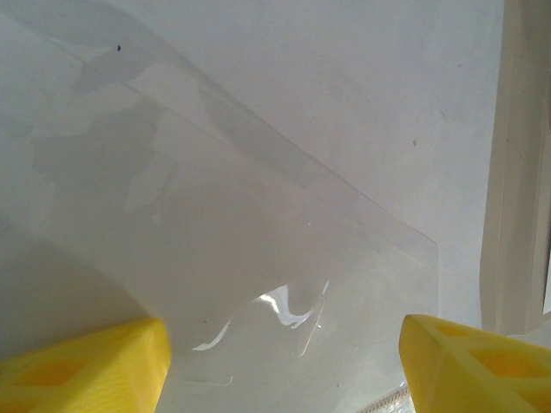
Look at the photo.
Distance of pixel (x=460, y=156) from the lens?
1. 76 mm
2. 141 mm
2. 141 mm
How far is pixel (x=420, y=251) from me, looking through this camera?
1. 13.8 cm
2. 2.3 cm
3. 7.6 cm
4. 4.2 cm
1. 13.8 cm
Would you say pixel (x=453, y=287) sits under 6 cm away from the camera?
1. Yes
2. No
2. No
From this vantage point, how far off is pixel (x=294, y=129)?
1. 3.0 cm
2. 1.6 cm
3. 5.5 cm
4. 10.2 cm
4. 10.2 cm
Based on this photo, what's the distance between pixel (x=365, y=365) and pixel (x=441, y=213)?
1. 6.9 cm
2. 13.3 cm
1. 6.9 cm
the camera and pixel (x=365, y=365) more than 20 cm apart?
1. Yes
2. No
2. No
